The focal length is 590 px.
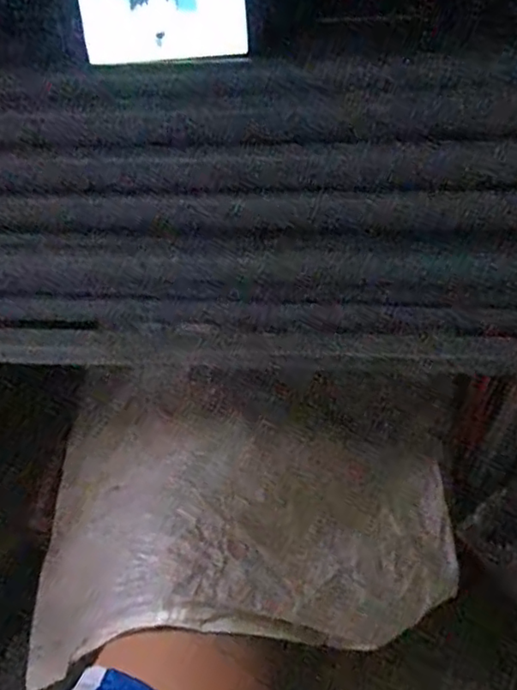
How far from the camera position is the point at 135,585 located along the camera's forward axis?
1.735 ft

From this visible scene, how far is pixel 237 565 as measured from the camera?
530 mm

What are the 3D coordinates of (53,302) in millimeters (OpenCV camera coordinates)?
(-191, -40, 545)

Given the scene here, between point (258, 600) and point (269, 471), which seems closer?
point (258, 600)

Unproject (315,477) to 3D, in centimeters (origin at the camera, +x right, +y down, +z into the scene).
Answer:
(6.2, 14.3, 63.8)

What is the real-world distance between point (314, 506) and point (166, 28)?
1.500 ft

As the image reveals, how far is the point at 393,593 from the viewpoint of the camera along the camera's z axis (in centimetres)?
54.3

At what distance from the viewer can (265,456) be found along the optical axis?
2.052ft

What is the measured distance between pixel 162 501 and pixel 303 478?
0.151 meters

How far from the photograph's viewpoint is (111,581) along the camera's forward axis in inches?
21.87

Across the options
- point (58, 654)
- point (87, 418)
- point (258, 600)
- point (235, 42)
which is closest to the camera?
point (235, 42)

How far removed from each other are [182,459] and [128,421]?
0.126 meters

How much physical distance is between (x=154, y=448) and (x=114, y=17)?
41.4 cm

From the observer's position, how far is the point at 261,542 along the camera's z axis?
55.3cm

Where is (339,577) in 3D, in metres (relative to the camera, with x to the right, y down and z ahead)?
(0.074, 0.212, 0.541)

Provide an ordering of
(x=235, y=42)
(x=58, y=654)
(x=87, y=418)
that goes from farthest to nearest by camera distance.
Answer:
(x=87, y=418) → (x=58, y=654) → (x=235, y=42)

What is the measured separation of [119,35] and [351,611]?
1.698 feet

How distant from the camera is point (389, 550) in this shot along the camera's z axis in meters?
0.577

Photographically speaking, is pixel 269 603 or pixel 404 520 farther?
pixel 404 520

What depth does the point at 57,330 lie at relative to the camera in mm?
555

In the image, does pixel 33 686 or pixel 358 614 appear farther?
pixel 33 686

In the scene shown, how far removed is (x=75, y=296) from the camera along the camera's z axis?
0.548m

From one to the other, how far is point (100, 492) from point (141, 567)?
14.6 centimetres
